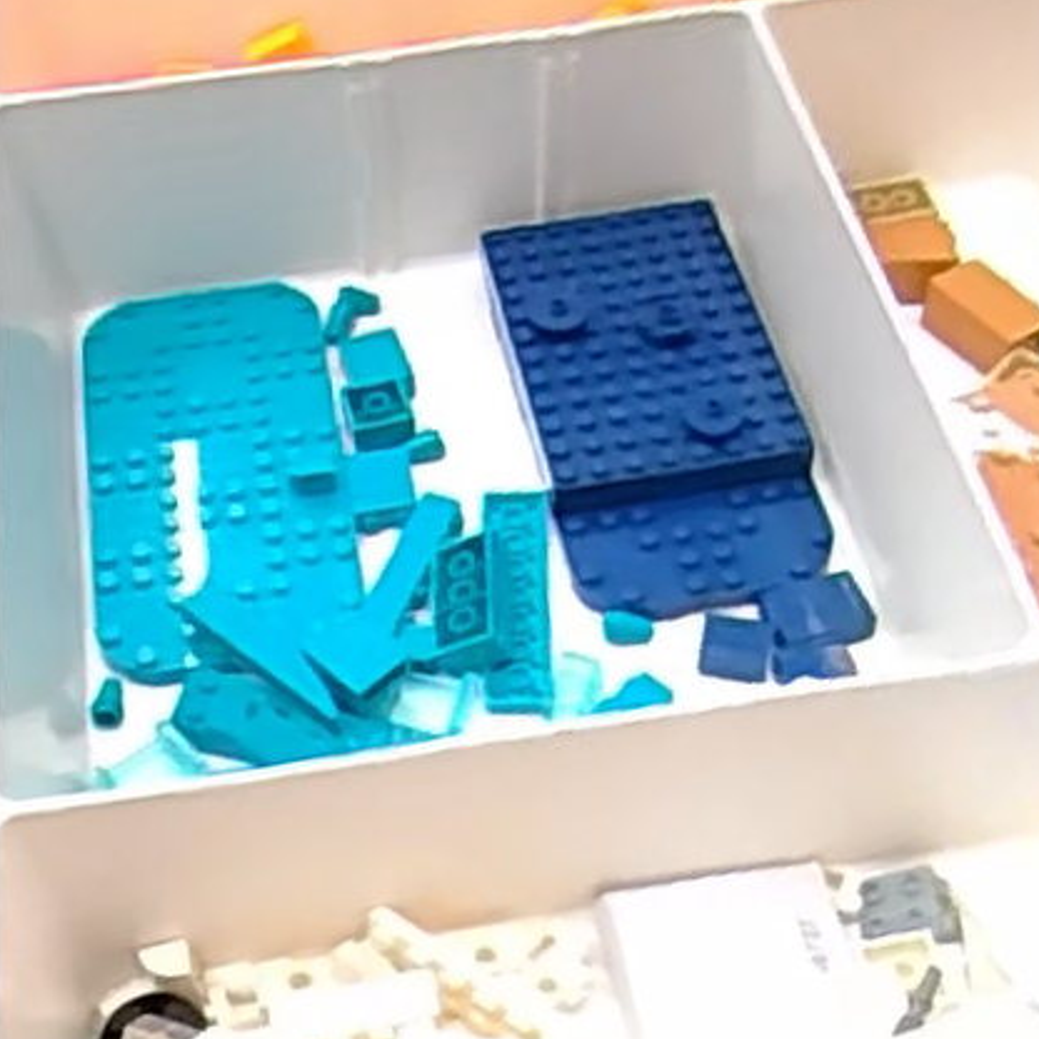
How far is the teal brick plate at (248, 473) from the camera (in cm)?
43.9
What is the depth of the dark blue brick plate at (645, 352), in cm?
44.7
